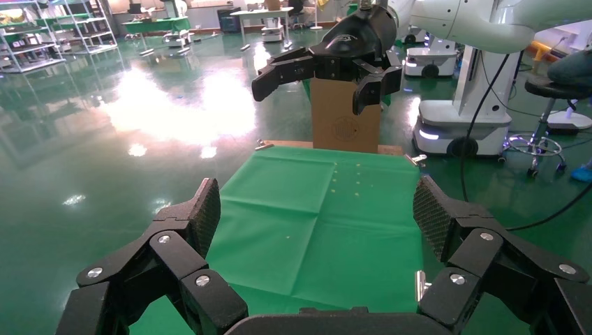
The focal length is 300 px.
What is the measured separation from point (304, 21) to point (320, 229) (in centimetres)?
523.2

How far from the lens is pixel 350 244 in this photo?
29.39 inches

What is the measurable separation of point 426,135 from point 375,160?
118.0cm

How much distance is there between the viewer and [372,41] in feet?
1.081

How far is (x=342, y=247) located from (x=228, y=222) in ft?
0.989

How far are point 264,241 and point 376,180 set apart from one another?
42.7 centimetres

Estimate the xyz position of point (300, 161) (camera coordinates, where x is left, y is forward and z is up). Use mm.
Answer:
(-13, 1063, 34)

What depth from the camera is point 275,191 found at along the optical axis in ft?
3.007

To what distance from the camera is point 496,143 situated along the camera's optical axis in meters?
1.967

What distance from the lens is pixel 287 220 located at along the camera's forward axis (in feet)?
2.682

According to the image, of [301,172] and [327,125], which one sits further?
[327,125]

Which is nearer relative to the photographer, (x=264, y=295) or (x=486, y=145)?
(x=264, y=295)

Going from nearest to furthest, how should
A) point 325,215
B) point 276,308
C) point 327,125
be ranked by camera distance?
point 276,308 < point 325,215 < point 327,125

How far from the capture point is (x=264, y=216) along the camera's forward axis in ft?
2.710

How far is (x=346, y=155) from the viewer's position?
1.098m

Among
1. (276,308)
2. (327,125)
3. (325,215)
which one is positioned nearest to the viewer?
(276,308)

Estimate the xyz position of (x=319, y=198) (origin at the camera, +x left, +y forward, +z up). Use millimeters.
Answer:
(-66, 895, -80)

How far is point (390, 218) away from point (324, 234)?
19.1 centimetres

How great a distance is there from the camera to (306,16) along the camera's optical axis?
5.194m

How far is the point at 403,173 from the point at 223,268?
64.3 centimetres

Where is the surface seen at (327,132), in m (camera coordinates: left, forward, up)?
(-0.170, 1.711, 0.219)

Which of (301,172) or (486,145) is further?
(486,145)

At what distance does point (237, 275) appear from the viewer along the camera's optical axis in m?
0.667
